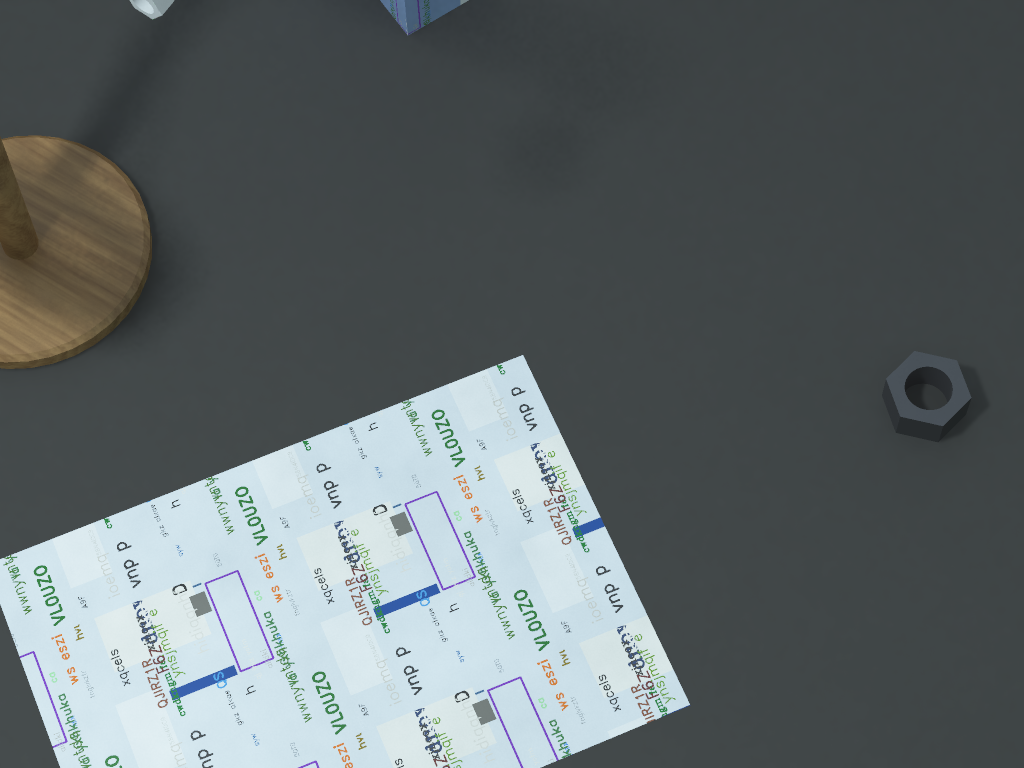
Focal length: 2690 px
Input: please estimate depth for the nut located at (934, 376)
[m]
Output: 1.39m.
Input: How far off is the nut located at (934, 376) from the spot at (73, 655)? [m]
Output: 0.46m.
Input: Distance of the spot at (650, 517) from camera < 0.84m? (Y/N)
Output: N.
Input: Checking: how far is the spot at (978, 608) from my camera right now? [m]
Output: 1.35m.
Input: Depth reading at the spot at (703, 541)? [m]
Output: 1.37m.
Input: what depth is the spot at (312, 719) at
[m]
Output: 1.33m.
